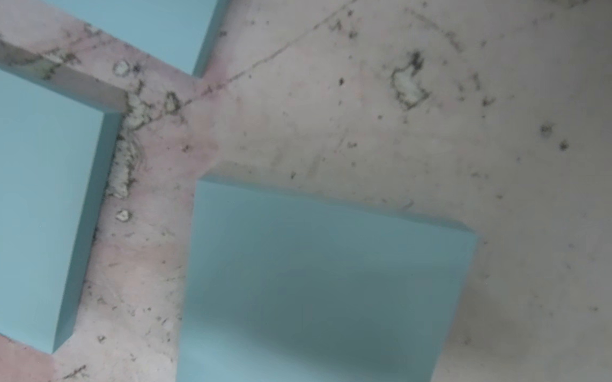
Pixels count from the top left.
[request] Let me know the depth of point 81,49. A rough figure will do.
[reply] 98 millimeters
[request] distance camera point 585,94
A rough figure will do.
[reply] 107 millimeters
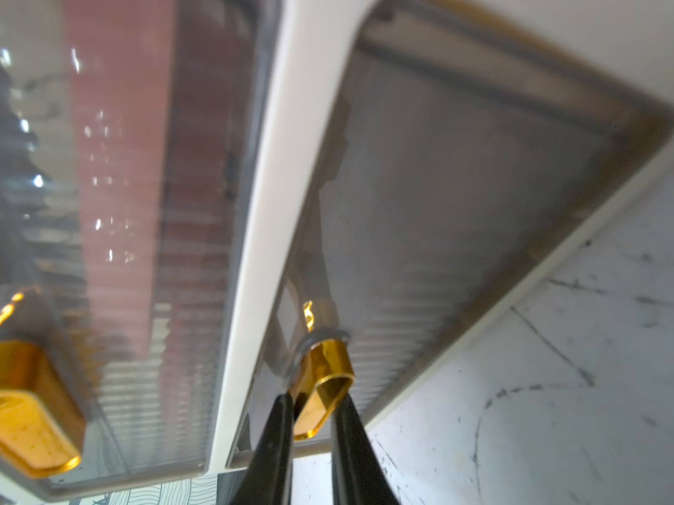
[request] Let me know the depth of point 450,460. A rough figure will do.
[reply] 118 millimeters
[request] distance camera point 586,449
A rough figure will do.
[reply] 80 millimeters
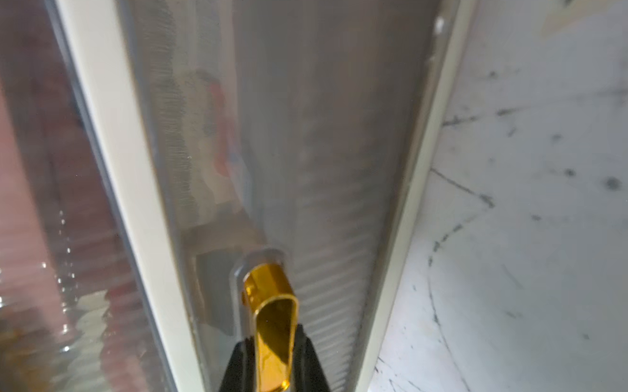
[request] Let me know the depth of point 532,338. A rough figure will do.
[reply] 93 millimeters
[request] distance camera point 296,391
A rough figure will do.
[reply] 72 millimeters
